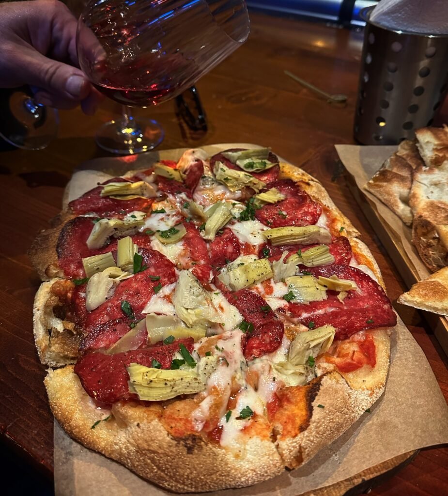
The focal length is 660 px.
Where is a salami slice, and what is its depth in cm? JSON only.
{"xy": [115, 372], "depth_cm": 39.6}
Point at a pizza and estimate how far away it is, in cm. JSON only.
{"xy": [208, 319], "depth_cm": 42.3}
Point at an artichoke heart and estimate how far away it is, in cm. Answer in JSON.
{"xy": [162, 382], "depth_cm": 38.3}
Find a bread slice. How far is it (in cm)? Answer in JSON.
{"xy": [397, 180], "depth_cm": 56.5}
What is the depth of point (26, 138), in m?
0.66
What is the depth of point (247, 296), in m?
0.44
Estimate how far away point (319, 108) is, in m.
0.75
